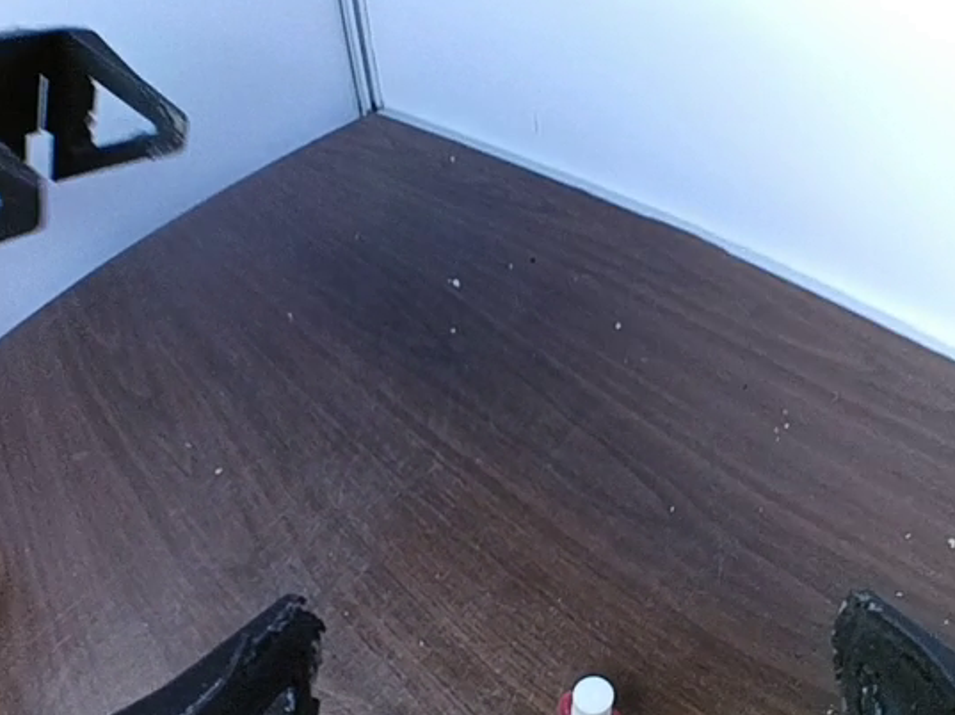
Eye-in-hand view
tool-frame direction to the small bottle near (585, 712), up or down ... down
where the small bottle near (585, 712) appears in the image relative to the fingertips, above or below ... below
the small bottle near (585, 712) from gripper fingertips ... 5.0in
